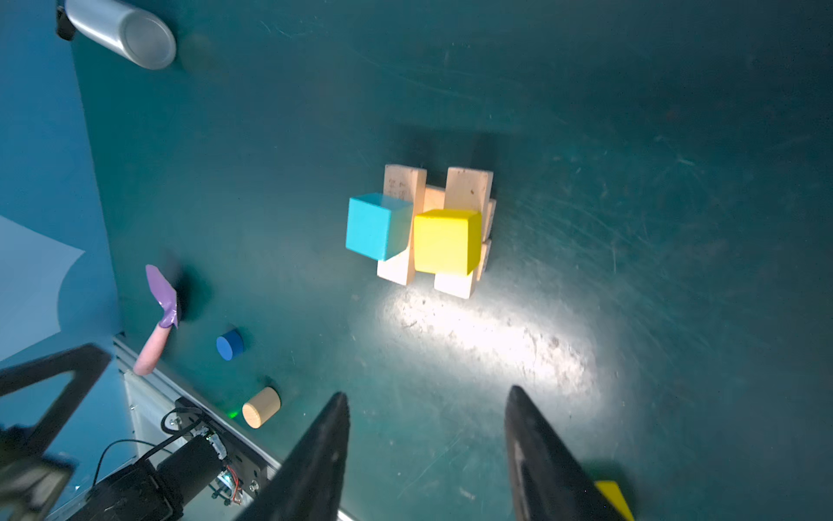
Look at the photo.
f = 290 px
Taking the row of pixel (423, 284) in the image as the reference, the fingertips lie below it.
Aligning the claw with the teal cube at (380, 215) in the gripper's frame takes 2.0 centimetres to the left and 2.4 centimetres up.
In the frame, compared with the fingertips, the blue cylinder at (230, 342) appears higher.
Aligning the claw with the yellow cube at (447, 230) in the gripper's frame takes 1.6 centimetres to the right and 2.3 centimetres up.
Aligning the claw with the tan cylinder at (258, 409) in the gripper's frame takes 18.0 centimetres to the left and 22.4 centimetres down.
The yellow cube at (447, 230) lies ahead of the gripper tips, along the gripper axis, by 7.4 centimetres.
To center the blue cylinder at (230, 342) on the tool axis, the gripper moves 22.4 centimetres to the left and 17.6 centimetres down.
